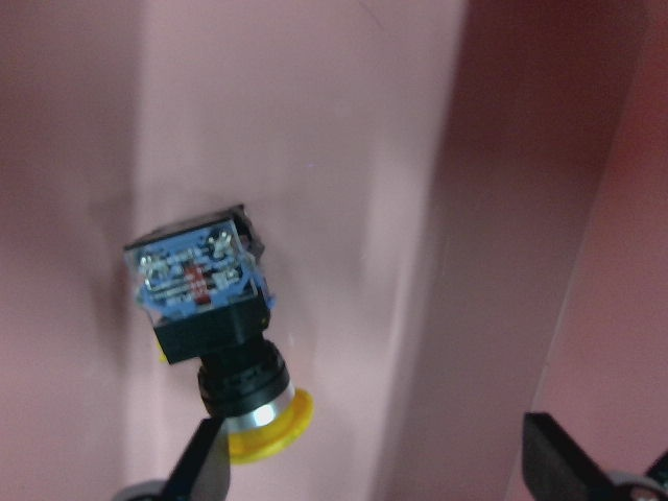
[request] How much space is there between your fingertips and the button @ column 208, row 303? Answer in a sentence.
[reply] The distance separating the button @ column 208, row 303 from the fingertips is 0.068 metres.
